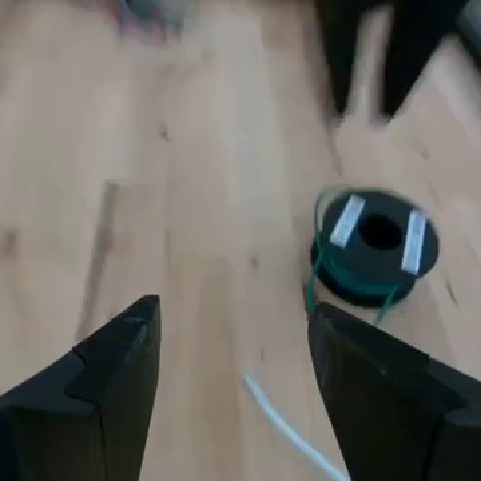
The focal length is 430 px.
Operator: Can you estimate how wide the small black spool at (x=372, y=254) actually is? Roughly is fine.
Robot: 6 centimetres
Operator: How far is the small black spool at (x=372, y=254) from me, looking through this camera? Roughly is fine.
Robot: 25 centimetres
